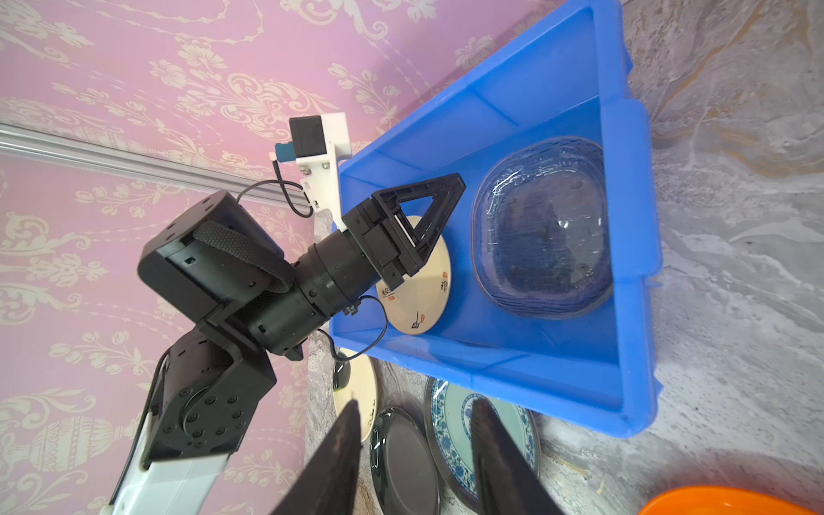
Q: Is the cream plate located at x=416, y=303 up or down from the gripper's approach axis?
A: Down
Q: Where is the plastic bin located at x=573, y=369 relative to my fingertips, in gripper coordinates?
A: Right 12.4 cm; down 8.8 cm; forward 10.2 cm
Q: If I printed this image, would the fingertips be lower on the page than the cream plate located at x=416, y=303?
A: Yes
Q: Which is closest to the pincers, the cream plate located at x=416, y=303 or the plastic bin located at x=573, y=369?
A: The plastic bin
